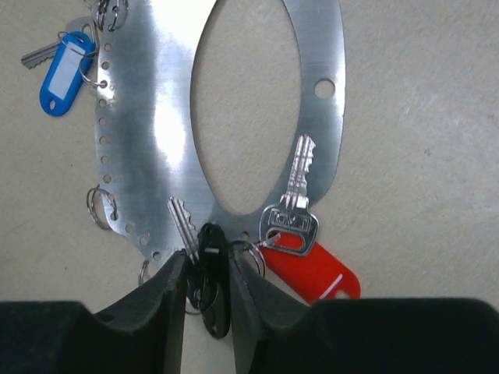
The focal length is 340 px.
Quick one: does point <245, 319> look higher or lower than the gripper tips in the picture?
In the picture, point <245, 319> appears lower than the gripper tips.
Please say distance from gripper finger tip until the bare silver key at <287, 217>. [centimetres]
Straight-line range from the fingertips to the bare silver key at <287, 217>: 3.8 centimetres.
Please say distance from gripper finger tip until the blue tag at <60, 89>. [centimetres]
Straight-line range from the fingertips to the blue tag at <60, 89>: 12.4 centimetres.
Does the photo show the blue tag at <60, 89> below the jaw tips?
No.
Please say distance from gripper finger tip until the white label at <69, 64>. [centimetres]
Straight-line range from the fingertips to the white label at <69, 64>: 12.9 centimetres.
